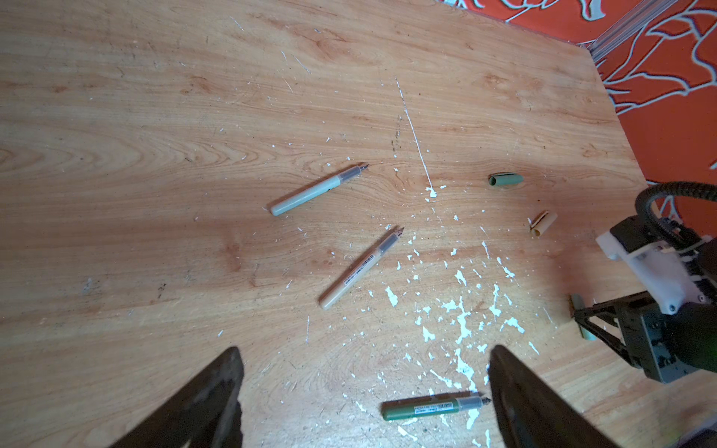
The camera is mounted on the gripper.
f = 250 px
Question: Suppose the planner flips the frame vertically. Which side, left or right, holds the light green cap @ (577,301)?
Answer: Right

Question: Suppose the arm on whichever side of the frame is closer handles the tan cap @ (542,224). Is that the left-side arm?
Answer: No

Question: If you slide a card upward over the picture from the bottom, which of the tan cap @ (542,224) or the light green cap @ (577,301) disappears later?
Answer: The tan cap

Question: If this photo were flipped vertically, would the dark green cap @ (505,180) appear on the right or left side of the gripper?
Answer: Right

